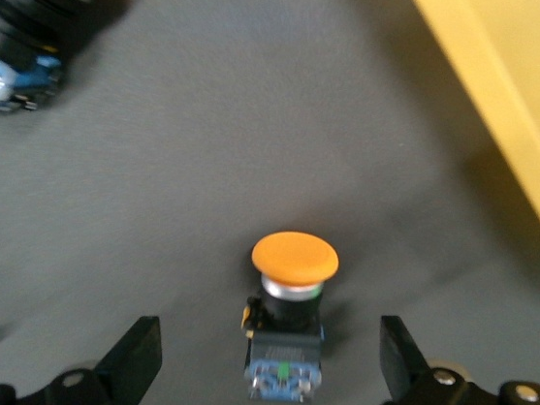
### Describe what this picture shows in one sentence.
A push button with a round orange cap lies on a grey surface near two black gripper fingers, with a yellow object at the upper right and part of a black and blue device at the upper left.

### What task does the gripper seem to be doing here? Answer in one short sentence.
It seems to be lining up to pick up the push button with the orange cap.

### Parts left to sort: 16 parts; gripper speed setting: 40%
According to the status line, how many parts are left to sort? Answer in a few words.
16 parts

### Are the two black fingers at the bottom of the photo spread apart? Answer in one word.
Yes

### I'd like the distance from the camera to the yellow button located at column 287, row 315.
About 6.7 in.

